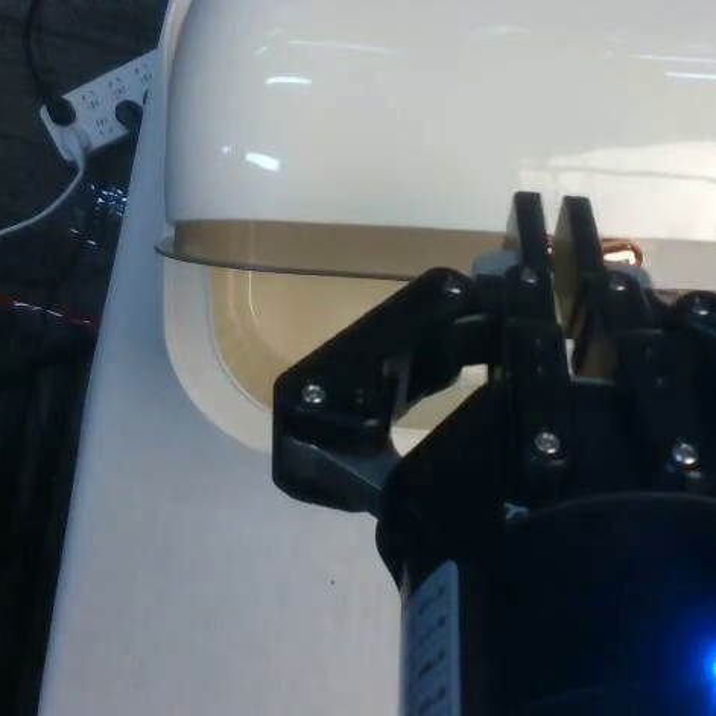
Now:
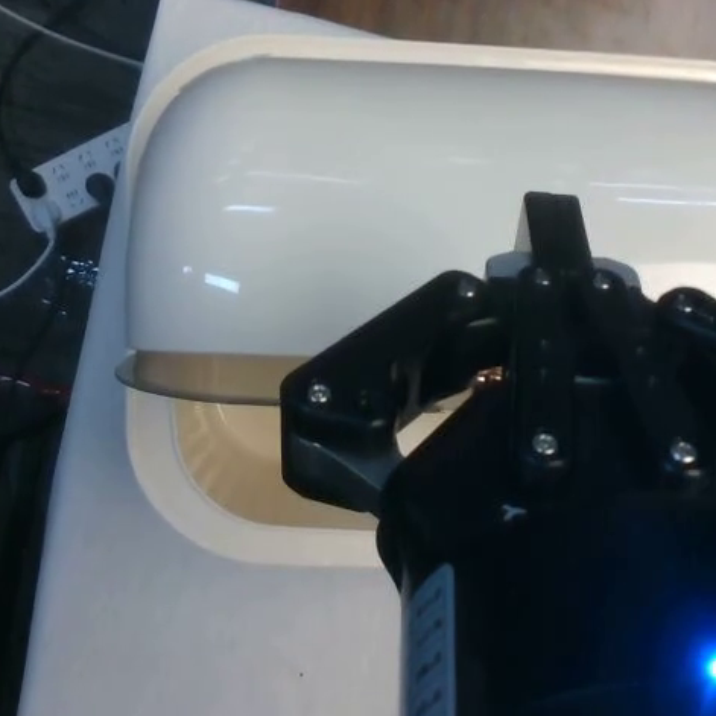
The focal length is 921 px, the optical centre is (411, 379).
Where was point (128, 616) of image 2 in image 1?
[161, 521]
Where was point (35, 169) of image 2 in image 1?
[65, 96]
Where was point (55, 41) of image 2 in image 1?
out of view
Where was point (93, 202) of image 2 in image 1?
[122, 130]
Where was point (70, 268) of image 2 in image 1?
[100, 197]
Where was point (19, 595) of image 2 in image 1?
[50, 519]
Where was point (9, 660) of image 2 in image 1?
[41, 582]
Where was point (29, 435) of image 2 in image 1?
[60, 362]
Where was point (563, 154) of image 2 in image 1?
[612, 27]
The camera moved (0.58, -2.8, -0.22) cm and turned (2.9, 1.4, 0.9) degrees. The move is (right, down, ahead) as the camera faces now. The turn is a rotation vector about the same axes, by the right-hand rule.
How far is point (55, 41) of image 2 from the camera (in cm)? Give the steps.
Match in image 1: out of view, so can't triangulate
Depth by eye: about 134.8 cm
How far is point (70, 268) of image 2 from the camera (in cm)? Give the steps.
Match in image 1: (100, 197)
Lens distortion: small
With the camera's turn undone = (100, 197) rotated by (-2.9, -1.4, -0.9) degrees = (75, 249)
Shift in y = 249 - 268 = -19 px
Pixels from centre = 249 - 379 = -130 px
Depth = (focal length * move down - pixels from centre * move ahead) / shift = (921 * (-2.8) - (-130) * (-0.22)) / (-19) = (-2578.8 - 28.6) / (-19) = -2607.4 / (-19) = 137.2 cm
